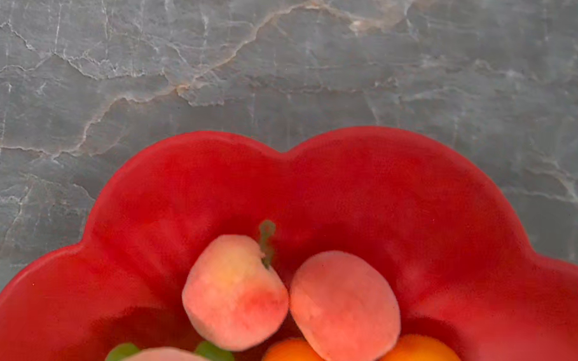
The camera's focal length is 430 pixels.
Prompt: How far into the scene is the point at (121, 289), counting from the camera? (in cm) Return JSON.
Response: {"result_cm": 18.2}

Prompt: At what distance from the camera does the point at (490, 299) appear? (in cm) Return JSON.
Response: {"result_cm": 18.8}

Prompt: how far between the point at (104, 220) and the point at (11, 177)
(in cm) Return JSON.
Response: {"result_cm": 9.4}

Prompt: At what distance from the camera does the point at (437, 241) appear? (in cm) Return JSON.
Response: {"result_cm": 19.0}

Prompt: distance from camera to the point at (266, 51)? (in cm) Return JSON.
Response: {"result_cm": 23.7}

